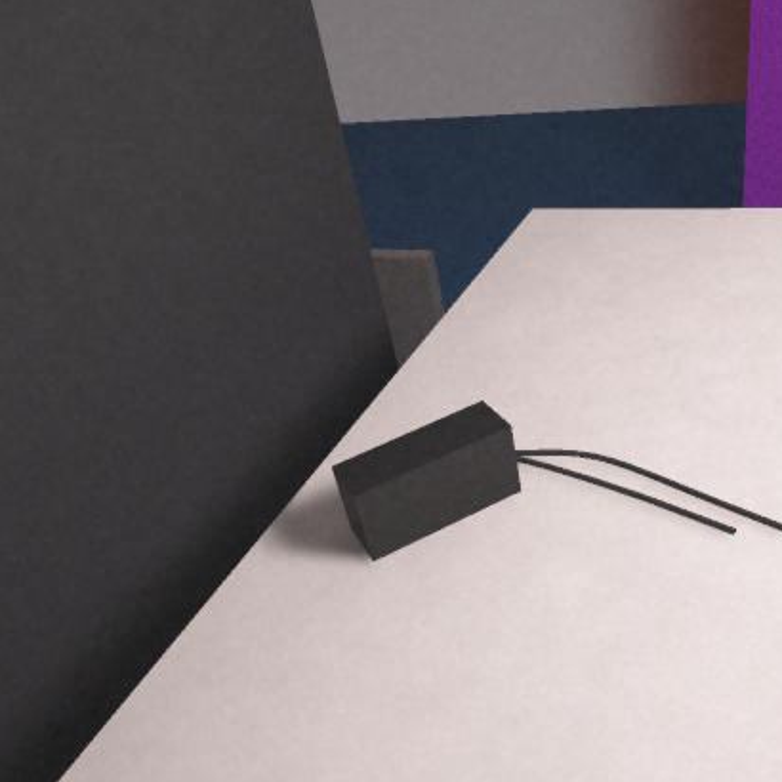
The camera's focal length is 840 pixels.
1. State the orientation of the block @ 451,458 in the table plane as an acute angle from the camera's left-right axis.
24°
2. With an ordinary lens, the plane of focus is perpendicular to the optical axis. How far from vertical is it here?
31°
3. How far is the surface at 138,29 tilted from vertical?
0°
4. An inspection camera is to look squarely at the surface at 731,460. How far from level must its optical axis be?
90°
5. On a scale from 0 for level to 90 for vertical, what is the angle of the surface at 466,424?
0°
